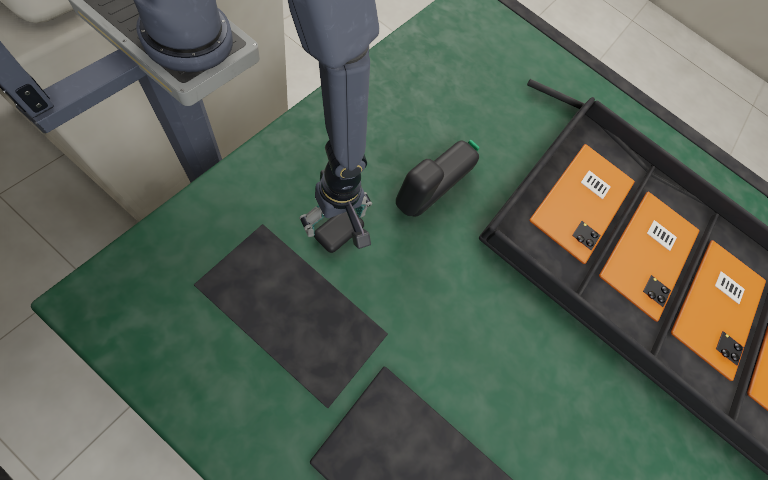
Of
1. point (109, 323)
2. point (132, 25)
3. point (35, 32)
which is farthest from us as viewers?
point (35, 32)

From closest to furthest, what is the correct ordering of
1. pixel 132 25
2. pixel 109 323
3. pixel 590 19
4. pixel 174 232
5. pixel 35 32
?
pixel 132 25, pixel 109 323, pixel 174 232, pixel 35 32, pixel 590 19

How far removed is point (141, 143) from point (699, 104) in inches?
114.32

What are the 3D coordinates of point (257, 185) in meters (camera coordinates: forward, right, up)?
(0.823, -0.263, 0.113)

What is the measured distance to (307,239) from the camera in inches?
31.47

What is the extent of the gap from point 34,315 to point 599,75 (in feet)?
6.33

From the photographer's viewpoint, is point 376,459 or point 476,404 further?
point 476,404

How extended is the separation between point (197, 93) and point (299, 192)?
0.28 meters

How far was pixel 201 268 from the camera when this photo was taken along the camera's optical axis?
739 millimetres

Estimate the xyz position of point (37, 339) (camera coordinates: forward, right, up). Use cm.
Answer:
(128.2, -112.1, -32.2)

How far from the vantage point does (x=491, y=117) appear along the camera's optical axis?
1015mm

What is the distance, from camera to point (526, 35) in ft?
3.81

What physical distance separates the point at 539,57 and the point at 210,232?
1.00m

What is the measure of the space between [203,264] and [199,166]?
0.38 meters

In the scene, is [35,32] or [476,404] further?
[35,32]

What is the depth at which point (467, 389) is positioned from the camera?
748mm

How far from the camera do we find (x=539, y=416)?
75.4 centimetres

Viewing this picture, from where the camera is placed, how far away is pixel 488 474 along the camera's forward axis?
0.69 m

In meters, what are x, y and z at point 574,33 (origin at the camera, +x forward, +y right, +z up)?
(2.389, 1.148, 1.245)

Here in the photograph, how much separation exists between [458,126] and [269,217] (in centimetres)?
51.2

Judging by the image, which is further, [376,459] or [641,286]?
[641,286]

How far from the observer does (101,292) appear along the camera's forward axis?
2.269 ft

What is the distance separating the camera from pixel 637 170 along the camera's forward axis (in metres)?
1.02
